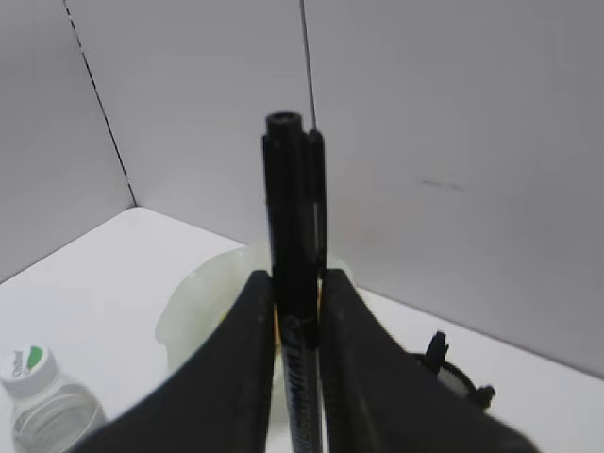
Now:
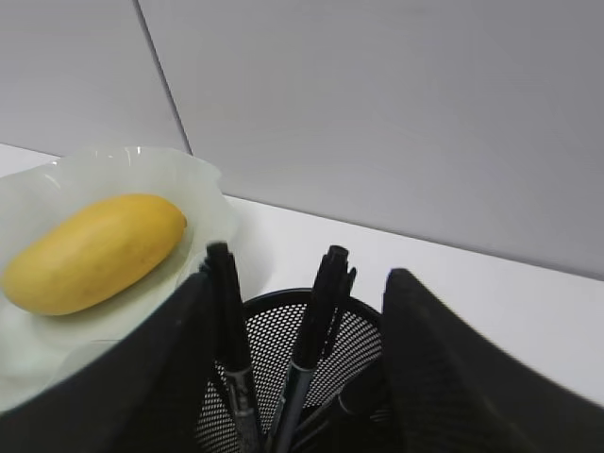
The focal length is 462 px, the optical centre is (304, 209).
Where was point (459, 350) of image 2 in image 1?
on the gripper
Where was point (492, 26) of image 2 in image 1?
[527, 218]
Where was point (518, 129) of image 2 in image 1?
[543, 272]
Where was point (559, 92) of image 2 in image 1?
[565, 256]
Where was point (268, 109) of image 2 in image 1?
[387, 234]
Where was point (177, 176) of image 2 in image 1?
hidden
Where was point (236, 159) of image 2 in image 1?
[357, 259]
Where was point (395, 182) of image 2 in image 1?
[465, 290]
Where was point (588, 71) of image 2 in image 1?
[580, 249]
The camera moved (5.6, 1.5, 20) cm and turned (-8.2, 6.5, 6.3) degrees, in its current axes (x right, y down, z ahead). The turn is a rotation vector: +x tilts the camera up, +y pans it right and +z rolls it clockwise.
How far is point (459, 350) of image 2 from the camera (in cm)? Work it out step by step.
Match in image 1: it moves with the camera, so can't triangulate
Depth by eye ≈ 8.1 cm
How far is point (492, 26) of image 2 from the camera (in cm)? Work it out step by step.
Match in image 1: (527, 218)
Lens distortion: small
Without the rotation = (527, 218) rotated by (8.2, -6.5, -6.3) degrees = (464, 132)
Disparity in y = 132 − 26 = 106 px
Pixels from centre = 132 − 209 = -77 px
Depth = (focal length × move down − pixels from centre × move ahead) ÷ disparity = (462 × 1.5 − (-77) × 20) ÷ 106 = (693 − (-1540)) ÷ 106 = 2233 ÷ 106 = 21.1 cm
